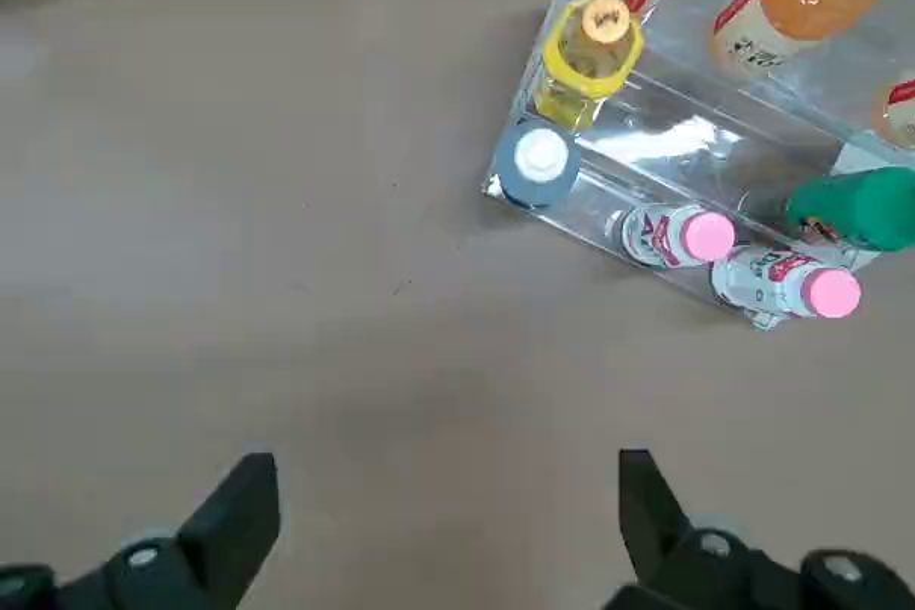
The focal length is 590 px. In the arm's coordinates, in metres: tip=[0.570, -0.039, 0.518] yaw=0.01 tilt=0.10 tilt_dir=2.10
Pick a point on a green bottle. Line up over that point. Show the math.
Green bottle: pixel (885, 209)
Spot straight below the gripper: (503, 285)
Error right in the image ≈ 0.283 m
Error up in the image ≈ 0.074 m
Image right, in the arm's axes = (cos(yaw), sin(yaw)) = (cos(0.01), sin(0.01)) = (1.000, 0.010)
Image up, in the arm's axes = (-sin(yaw), cos(yaw)) = (-0.010, 1.000)
Move = error right × image right + error up × image up = 0.283 × (1.000, 0.010) + 0.074 × (-0.010, 1.000) = (0.282, 0.077) m
Target = tip + move = (0.570, -0.039) + (0.282, 0.077) = (0.852, 0.038) m
Length of the move = √(0.282² + 0.077²) = 0.292 m
Lined up before the move (within 0.02 m)? 0.292 ≥ 0.02, so no
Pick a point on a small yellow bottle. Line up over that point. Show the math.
Small yellow bottle: pixel (593, 49)
Spot straight below the gripper: (503, 285)
Error right in the image ≈ 0.064 m
Error up in the image ≈ 0.171 m
Image right, in the arm's axes = (cos(yaw), sin(yaw)) = (cos(0.01), sin(0.01)) = (1.000, 0.010)
Image up, in the arm's axes = (-sin(yaw), cos(yaw)) = (-0.010, 1.000)
Move = error right × image right + error up × image up = 0.064 × (1.000, 0.010) + 0.171 × (-0.010, 1.000) = (0.062, 0.172) m
Target = tip + move = (0.570, -0.039) + (0.062, 0.172) = (0.632, 0.133) m
Length of the move = √(0.062² + 0.172²) = 0.183 m
Lined up before the move (within 0.02 m)? 0.183 ≥ 0.02, so no
